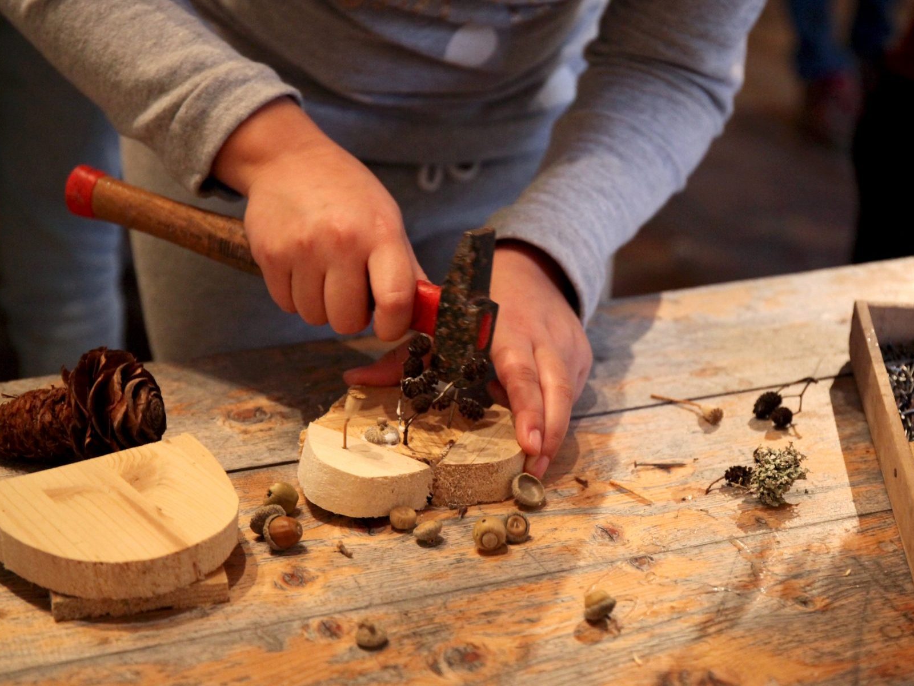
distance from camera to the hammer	836 mm
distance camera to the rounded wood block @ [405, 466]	758 mm
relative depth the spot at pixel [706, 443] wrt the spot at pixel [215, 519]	127 mm
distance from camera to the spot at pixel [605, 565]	739 mm
